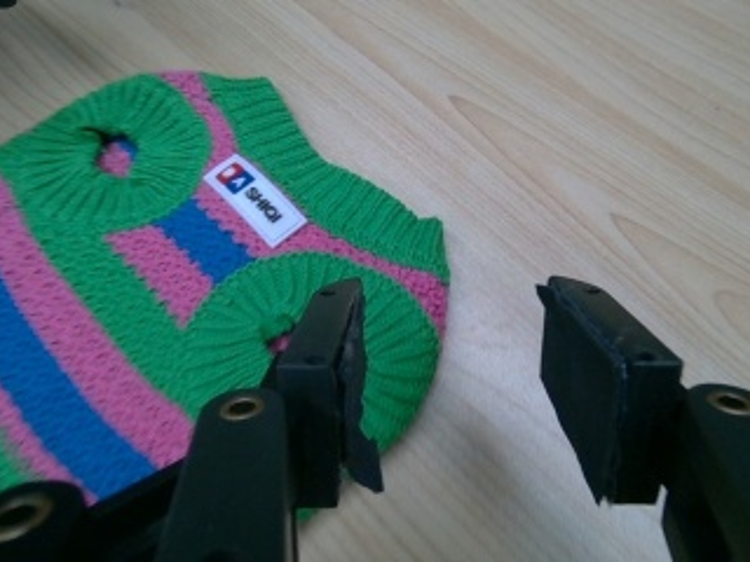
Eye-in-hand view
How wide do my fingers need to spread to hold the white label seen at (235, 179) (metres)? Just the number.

0.015

